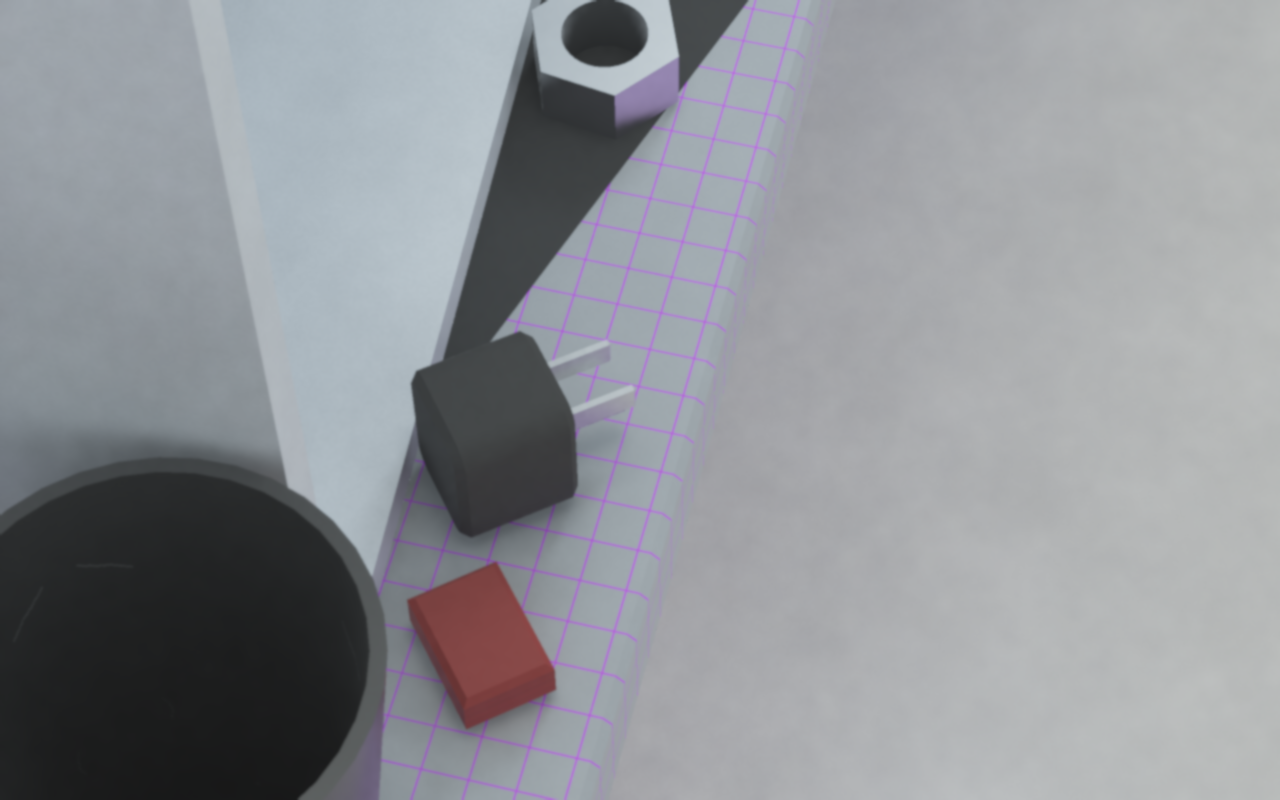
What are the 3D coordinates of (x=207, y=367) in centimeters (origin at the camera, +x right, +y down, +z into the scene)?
(-7.3, -0.5, 51.2)

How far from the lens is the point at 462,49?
71.2cm

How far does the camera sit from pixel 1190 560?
1.633 m

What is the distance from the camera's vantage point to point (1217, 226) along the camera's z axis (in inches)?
69.00

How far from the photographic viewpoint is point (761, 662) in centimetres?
160.2

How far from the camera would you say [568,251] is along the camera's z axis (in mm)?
694

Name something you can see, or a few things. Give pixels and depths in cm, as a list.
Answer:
- block [481,645]: 62.6 cm

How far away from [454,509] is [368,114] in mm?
108

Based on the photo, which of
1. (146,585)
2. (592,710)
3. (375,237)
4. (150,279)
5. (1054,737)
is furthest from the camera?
(1054,737)

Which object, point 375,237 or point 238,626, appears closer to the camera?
point 238,626

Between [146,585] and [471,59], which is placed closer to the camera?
[146,585]

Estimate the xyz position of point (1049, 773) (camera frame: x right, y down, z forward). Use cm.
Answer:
(21.1, 19.2, 156.6)

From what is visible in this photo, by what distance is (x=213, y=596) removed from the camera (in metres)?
0.558

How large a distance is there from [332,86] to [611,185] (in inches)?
2.71

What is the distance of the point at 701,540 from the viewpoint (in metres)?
1.642

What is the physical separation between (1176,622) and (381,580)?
3.369 ft

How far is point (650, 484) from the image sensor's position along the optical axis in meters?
0.661

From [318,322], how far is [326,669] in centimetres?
13.3
